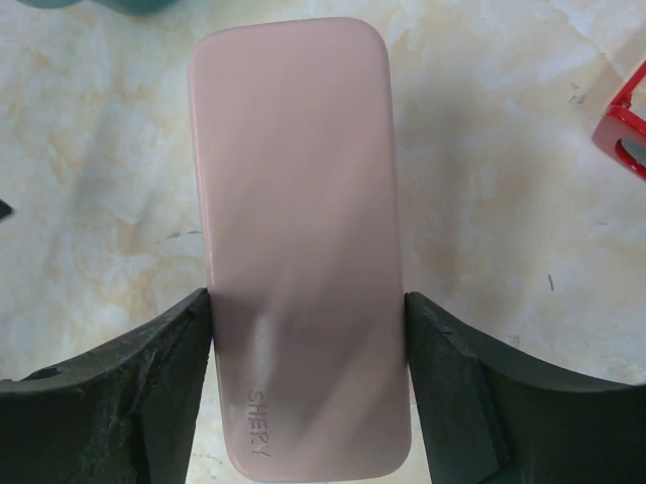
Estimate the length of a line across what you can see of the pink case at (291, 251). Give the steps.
Actual span ≈ 6.5 cm
Edge pixels: (207, 258), (398, 244)
Span in pixels = sqrt((398 - 207)^2 + (258 - 244)^2) = 192 px
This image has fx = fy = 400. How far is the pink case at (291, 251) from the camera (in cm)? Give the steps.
Depth = focal length * actual span / span in pixels = 400 * 6.5 / 192 = 13.5 cm
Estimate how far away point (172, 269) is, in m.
0.277
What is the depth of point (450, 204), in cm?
19.7
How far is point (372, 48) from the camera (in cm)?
12.7
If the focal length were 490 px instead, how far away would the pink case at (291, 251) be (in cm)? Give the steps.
Depth = focal length * actual span / span in pixels = 490 * 6.5 / 192 = 16.6 cm
